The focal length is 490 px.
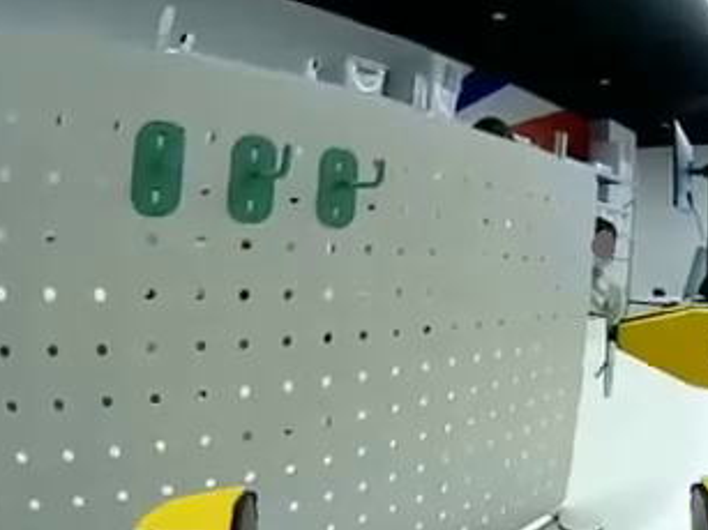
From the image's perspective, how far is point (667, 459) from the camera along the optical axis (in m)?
0.541

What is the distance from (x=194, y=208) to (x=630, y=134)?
530.2cm

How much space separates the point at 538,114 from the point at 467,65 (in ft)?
3.436

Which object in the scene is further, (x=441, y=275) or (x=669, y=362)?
(x=441, y=275)

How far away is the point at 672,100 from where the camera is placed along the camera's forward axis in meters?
3.798

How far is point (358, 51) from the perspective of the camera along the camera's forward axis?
10.321ft

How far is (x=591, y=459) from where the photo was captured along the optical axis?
57.6 cm

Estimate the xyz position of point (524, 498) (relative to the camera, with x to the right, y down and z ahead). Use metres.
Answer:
(0.153, 0.226, 0.408)

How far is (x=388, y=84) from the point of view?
3.037 meters

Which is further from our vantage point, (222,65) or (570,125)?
(570,125)

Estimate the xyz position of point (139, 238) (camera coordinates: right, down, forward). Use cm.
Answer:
(-10.4, -1.2, 21.8)

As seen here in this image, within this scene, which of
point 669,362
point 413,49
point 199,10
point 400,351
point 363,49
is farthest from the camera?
point 413,49

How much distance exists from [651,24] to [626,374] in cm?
299.5

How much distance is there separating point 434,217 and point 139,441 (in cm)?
22.6

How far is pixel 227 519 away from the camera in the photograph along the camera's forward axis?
0.093 m

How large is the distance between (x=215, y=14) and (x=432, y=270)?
2.870 metres

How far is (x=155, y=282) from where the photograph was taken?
22.3 cm

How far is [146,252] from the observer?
22.0 cm

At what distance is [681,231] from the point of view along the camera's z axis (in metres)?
4.365

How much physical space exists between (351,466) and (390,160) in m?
0.193

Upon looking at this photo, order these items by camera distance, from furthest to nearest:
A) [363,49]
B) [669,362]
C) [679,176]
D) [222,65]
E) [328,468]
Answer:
[363,49], [679,176], [328,468], [222,65], [669,362]

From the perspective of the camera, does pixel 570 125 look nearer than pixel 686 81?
No

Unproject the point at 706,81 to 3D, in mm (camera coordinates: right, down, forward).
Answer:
(3047, -1696, 3295)
